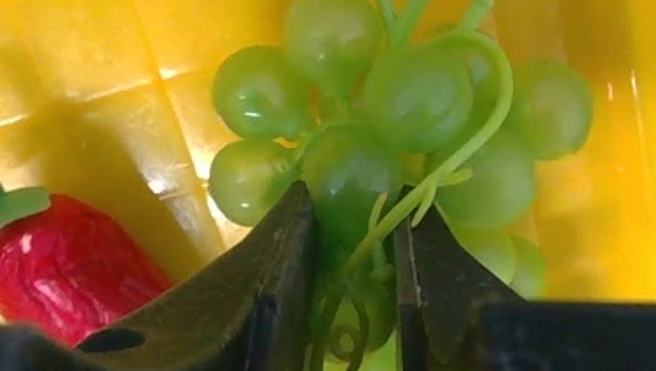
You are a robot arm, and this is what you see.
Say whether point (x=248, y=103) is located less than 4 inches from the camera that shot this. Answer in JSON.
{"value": false}

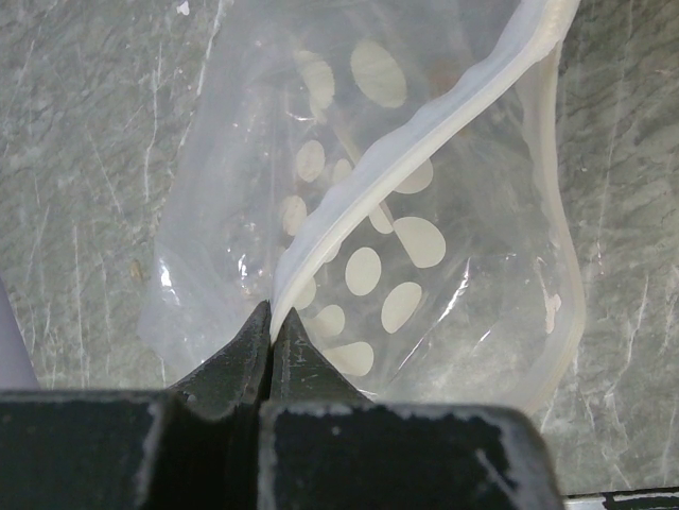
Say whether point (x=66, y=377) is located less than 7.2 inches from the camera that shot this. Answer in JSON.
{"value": false}

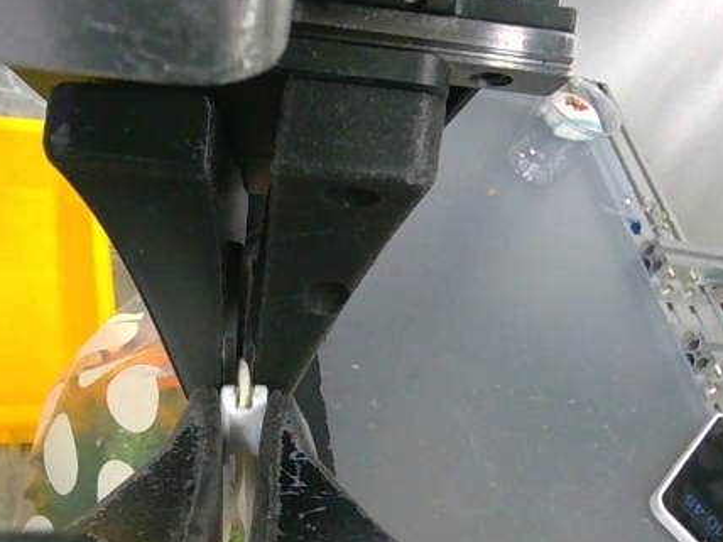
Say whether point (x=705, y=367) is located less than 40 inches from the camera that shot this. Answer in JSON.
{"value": true}

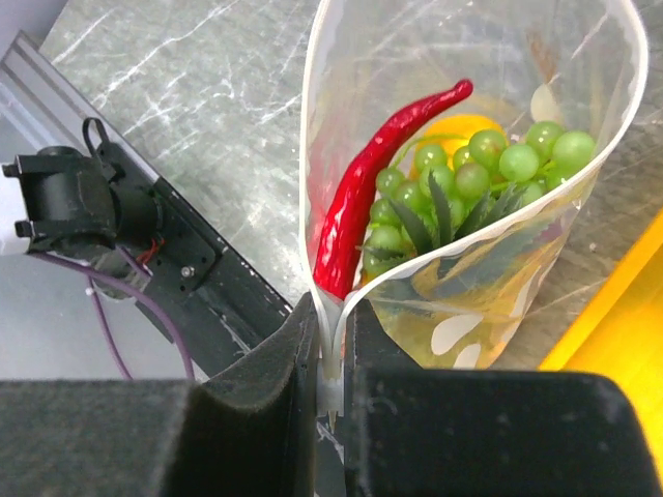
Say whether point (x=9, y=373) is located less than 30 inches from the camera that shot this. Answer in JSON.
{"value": true}

